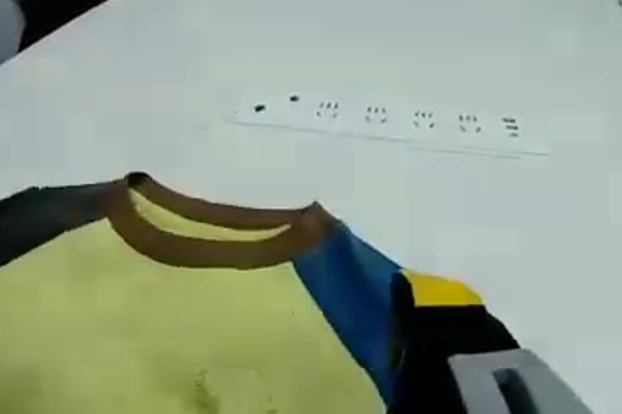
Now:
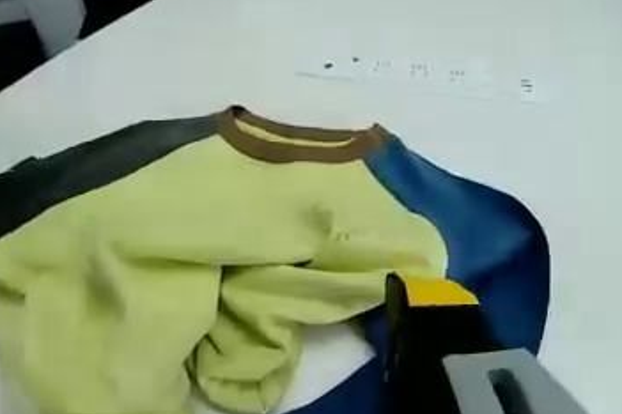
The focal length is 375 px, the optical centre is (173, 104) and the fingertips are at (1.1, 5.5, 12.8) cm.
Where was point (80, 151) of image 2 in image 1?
out of view
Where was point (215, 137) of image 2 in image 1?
[102, 222]
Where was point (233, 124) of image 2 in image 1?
[128, 203]
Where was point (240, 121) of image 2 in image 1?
[138, 196]
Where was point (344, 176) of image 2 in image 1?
[266, 287]
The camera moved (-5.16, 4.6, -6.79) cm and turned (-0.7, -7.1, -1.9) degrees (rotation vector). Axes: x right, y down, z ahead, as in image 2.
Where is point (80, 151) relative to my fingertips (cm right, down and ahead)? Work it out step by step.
In image 1: out of view, so can't triangulate
Depth ≈ 33.6 cm
Right of the camera ≈ -8.6 cm
Down from the camera ≈ 4.3 cm
Offset = (right, down, depth) − fingertips = (-8.6, 4.3, 33.6) − (1.1, 5.5, 12.8) = (-9.7, -1.2, 20.8) cm
Between the fingers? no
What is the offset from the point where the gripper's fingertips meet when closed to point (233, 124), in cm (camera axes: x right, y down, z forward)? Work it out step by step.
In image 1: (128, 203)
Lens distortion: small
Without the rotation = (128, 203) rotated by (0.7, 7.1, 1.9) degrees = (172, 197)
Disparity in y = 197 − 124 = 73 px
Pixels from centre = 197 − 104 = 93 px
Depth = (focal length × move down − pixels from centre × move ahead) / disparity = (375 × 4.6 − 93 × (-6.79)) / 73 = (1725 − (-631.47)) / 73 = 2356.47 / 73 = 32.3 cm
Right of the camera = (x − centre x) × depth / focal length = (233 − 173) × 32.3 / 375 = 5.2 cm
Down from the camera = (y − centre y) × depth / focal length = (124 − 104) × 32.3 / 375 = 1.7 cm
Offset = (right, down, depth) − fingertips = (5.2, 1.7, 32.3) − (1.1, 5.5, 12.8) = (4.1, -3.8, 19.5) cm
Between the fingers? no
